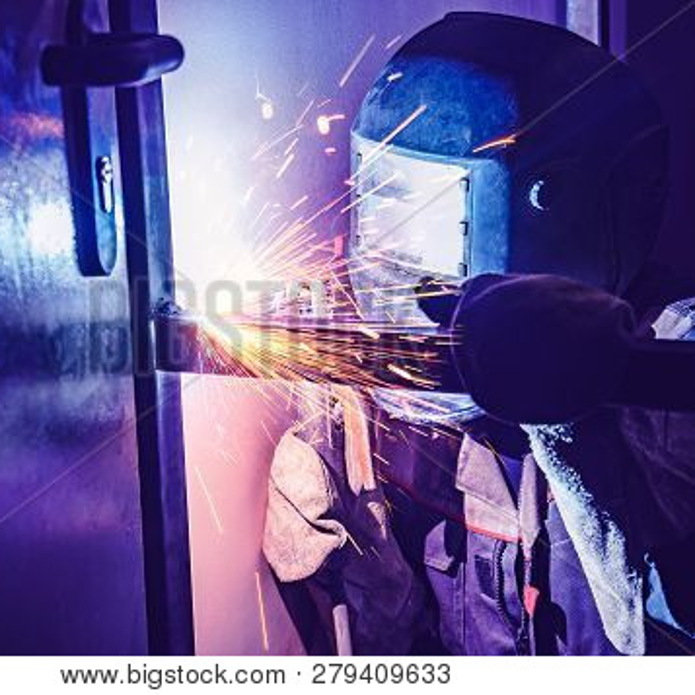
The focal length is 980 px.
* **far object the protective glove at (536, 343) vs the surface at (170, 567):** the surface at (170, 567)
* **the surface at (507, 359) z distance from camera:** 78.1 cm
* **camera depth of the surface at (69, 141):** 80.2 cm
* **distance camera to the surface at (22, 6):** 75.2 cm
